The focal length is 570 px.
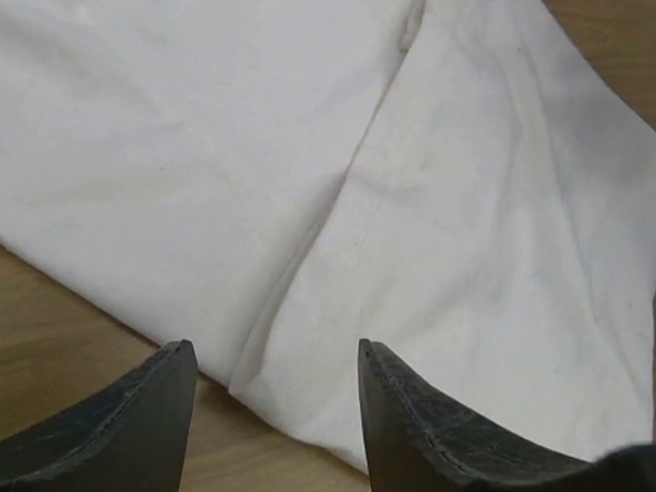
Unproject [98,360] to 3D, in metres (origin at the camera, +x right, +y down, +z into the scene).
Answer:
(-0.082, 0.041, 0.197)

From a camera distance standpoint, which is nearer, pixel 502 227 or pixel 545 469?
pixel 545 469

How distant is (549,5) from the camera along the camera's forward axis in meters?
0.41

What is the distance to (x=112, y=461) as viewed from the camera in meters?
0.08

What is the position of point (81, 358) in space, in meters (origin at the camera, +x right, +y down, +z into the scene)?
(-0.087, 0.039, 0.195)

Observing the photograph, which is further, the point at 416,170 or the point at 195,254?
the point at 416,170

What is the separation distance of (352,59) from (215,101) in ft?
0.26

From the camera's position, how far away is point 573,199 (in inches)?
13.63

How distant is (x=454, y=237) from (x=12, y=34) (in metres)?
0.20

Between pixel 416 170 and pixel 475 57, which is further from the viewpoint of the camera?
pixel 475 57

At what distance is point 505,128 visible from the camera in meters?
0.31

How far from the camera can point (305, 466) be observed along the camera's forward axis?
23.0cm

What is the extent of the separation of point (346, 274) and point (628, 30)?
35.1cm

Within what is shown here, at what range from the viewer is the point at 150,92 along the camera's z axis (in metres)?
0.22

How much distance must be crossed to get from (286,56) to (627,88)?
0.29 m

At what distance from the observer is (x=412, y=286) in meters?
0.26

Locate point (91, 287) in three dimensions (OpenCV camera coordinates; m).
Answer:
(-0.083, 0.015, 0.196)

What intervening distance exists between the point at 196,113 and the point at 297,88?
0.172 ft

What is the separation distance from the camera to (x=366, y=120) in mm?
279

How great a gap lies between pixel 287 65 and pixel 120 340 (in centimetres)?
14.2

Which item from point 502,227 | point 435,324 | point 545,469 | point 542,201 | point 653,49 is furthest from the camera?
point 653,49

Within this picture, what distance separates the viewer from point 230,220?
0.753ft

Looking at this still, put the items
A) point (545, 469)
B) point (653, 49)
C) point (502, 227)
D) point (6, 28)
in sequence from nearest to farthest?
point (545, 469) < point (6, 28) < point (502, 227) < point (653, 49)
